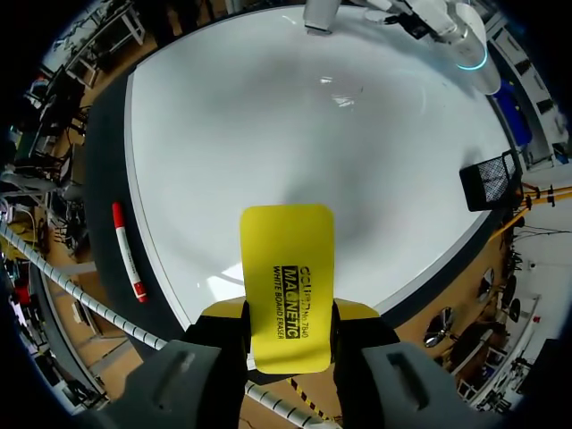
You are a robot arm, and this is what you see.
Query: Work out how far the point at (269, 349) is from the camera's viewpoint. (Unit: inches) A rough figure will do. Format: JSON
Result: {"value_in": 4}
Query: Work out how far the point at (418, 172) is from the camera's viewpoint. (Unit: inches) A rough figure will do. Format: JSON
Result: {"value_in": 8}
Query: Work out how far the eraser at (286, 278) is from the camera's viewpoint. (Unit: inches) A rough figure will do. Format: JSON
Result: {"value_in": 4}
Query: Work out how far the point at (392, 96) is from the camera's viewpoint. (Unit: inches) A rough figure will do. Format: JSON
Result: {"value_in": 8}
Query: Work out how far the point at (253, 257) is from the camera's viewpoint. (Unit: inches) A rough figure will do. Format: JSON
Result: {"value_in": 4}
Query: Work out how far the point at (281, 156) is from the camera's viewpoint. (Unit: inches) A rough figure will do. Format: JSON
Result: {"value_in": 8}
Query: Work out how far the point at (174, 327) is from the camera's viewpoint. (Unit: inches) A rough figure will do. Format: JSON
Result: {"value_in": 7}
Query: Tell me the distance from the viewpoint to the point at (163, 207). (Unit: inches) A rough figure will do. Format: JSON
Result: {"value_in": 7}
